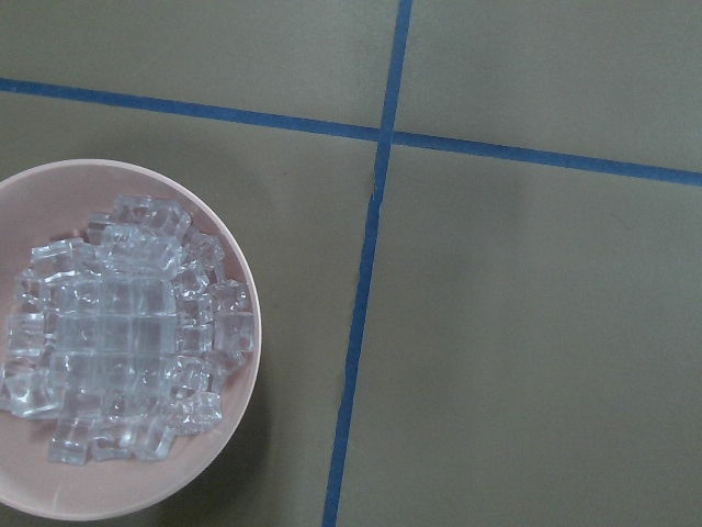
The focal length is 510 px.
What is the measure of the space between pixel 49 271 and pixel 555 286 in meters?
0.353

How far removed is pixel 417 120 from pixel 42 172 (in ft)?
0.833

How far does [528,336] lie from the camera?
0.378 meters

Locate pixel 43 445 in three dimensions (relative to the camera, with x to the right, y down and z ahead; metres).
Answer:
(-0.198, 0.117, 0.323)

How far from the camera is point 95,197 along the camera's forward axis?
325mm

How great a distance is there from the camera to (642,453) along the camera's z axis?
0.371 meters

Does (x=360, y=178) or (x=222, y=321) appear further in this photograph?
(x=360, y=178)

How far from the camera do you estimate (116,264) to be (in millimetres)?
326

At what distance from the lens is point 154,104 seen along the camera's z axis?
0.391m

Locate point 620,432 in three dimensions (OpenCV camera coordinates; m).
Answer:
(0.197, 0.125, 0.373)

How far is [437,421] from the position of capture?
1.231ft

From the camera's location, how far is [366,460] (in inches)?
14.73

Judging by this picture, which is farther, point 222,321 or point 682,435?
point 682,435

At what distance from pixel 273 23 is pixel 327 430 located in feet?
1.028

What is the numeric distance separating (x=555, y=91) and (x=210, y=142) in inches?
10.51

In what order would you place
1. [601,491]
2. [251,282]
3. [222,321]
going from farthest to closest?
[601,491], [222,321], [251,282]

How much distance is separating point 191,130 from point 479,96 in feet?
0.730

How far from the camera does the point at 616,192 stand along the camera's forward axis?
382 mm

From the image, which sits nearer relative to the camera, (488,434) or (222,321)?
(222,321)

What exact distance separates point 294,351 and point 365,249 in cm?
9.3

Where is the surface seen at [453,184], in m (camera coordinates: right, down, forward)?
(0.077, -0.058, 0.385)

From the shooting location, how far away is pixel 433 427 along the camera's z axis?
37.5 centimetres

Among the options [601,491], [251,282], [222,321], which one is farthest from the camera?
[601,491]
